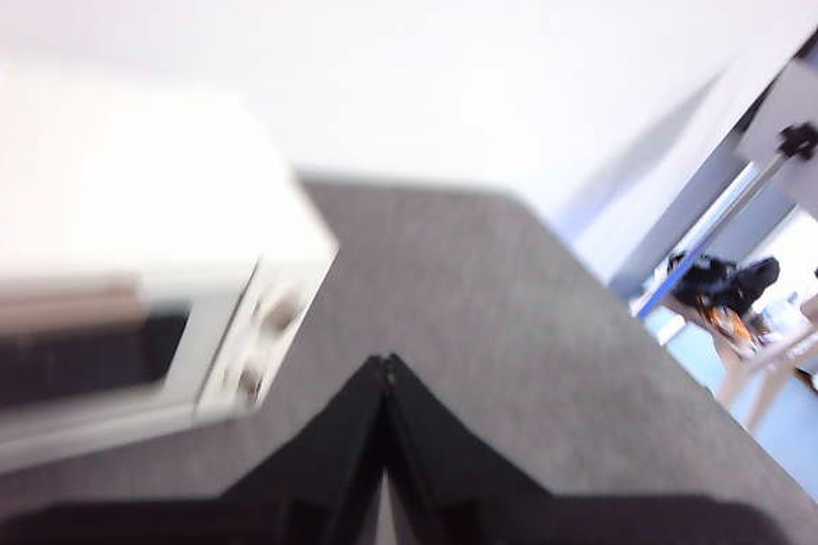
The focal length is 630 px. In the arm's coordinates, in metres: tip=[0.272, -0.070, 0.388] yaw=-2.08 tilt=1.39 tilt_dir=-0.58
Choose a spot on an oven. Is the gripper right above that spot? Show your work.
Oven: at (135, 290)
Where the gripper would land: below the picture
Error right in the picture ≈ -0.087 m
Error up in the picture ≈ 0.223 m
Picture right, in the arm's axes = (cos(yaw), sin(yaw)) = (cos(-2.08), sin(-2.08)) = (-0.487, -0.873)
Picture up, in the arm's axes = (-sin(yaw), cos(yaw)) = (0.873, -0.487)
Move = error right × picture right + error up × picture up = -0.087 × (-0.487, -0.873) + 0.223 × (0.873, -0.487) = (0.237, -0.033) m
Goal = tip + move = (0.272, -0.070) + (0.237, -0.033) = (0.509, -0.103) m
Distance to move = √(0.237² + (-0.033)²) = 0.239 m
Lined up (within 0.02 m)? 0.239 ≥ 0.02, so no
